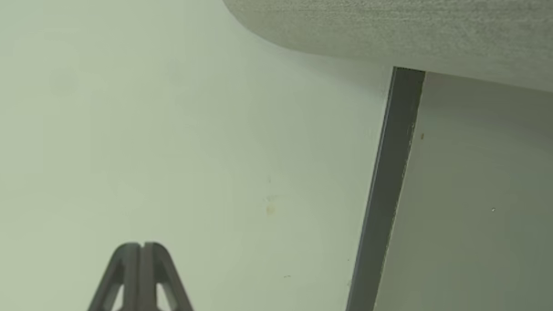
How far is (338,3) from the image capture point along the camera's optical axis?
0.285 meters

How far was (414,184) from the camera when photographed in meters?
0.755

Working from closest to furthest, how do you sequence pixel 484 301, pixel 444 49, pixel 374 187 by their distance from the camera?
pixel 444 49 < pixel 484 301 < pixel 374 187

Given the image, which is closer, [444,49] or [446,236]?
[444,49]

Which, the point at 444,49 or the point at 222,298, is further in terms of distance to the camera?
the point at 222,298

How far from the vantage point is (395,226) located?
2.590 ft

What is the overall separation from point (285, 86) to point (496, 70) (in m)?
0.420

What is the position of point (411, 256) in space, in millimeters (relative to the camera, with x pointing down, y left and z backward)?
(162, -209, -761)

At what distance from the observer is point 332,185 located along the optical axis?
0.730 metres

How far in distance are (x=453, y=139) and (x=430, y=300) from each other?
239 mm

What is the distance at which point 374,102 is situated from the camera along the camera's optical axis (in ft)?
2.342

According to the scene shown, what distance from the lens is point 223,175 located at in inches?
25.62

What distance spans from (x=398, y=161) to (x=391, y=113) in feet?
0.258

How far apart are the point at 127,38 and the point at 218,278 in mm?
381

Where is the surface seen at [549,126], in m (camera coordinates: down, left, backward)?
(-0.026, -0.285, -0.569)

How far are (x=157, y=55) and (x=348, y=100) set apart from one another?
27.8 centimetres

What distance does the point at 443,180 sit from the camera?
0.705 metres

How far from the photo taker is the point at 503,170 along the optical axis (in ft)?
2.028

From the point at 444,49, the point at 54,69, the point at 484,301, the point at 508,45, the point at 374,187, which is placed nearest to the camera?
the point at 508,45

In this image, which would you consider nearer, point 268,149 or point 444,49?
point 444,49

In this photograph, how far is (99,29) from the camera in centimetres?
53.0

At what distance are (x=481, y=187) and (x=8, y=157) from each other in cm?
60.6

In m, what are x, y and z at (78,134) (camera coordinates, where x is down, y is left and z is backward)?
(-0.032, 0.250, -0.550)
